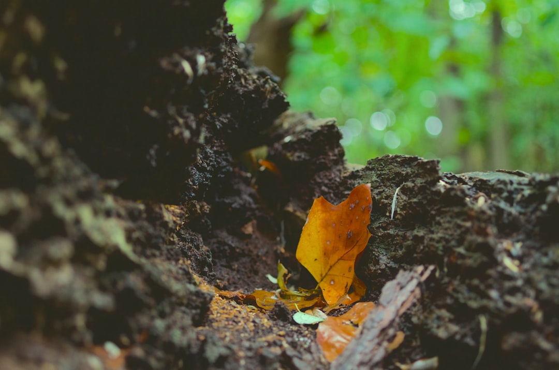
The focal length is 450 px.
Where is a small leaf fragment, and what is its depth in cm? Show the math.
Location: (341, 329)
Edges: (322, 351), (369, 301)
Size in the image = √((369 − 322)² + (351 − 301)²) = 69 px
Physical size ≈ 4.4 cm
Depth = focal length × physical size ÷ size in the image = 450 × 4.4 ÷ 69 = 28.7 cm
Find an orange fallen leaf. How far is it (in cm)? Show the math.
Location: (336, 243)
Edges: (326, 302), (355, 187)
Size in the image = √((355 − 326)² + (302 − 187)²) = 119 px
Physical size ≈ 9.2 cm
Depth = focal length × physical size ÷ size in the image = 450 × 9.2 ÷ 119 = 34.8 cm
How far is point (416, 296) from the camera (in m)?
0.287
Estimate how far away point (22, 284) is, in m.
0.203
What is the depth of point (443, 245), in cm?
29.5
